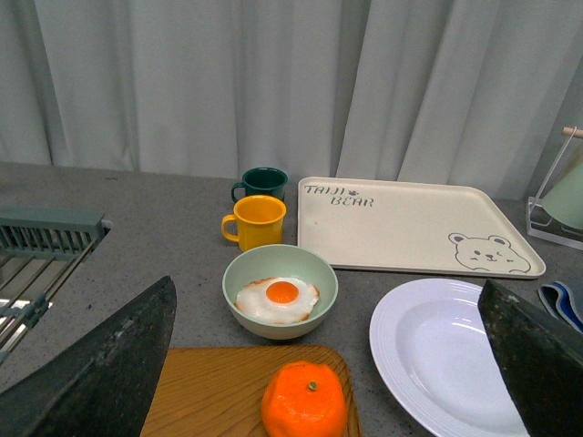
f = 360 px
Q1. how far the spot at (294, 41) from the spot at (468, 207)
In centimetres, please.
A1. 44.4

Q2. Which is further into the scene, the spot at (465, 156) or the spot at (294, 41)?
A2. spot at (465, 156)

Q3. Along the viewing direction, how far away is the spot at (285, 413), in centimetres?
A3. 28.5

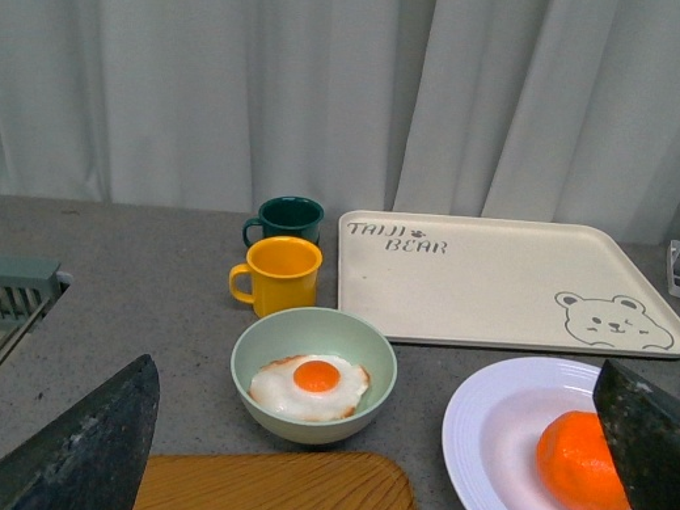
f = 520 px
Q4. how far the spot at (560, 294) from the spot at (311, 479)
In centimetres, please.
A4. 39.5

Q5. Which is further into the scene, the spot at (343, 178) or the spot at (560, 294)?
A5. spot at (343, 178)

Q6. Along the viewing direction, how far away is the spot at (400, 125), in centimetres?
A6. 69.5

